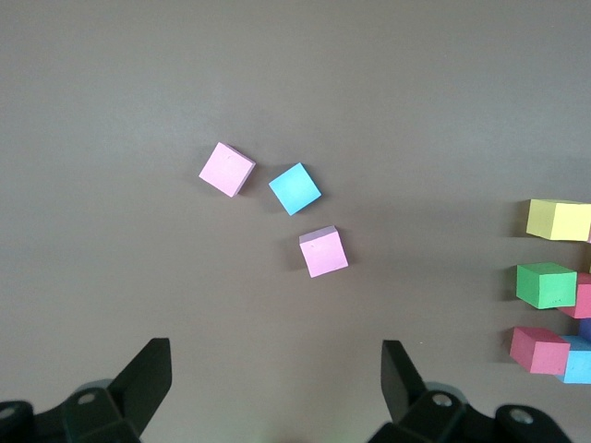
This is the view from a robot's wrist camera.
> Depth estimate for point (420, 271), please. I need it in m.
roughly 0.640 m
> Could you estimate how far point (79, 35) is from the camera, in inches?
roughly 22.2 in
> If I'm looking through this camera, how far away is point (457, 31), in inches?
roughly 22.5 in
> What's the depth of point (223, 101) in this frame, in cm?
roughly 58.5 cm
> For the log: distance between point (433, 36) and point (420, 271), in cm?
roughly 39.4 cm
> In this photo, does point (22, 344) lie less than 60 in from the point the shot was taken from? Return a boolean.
true
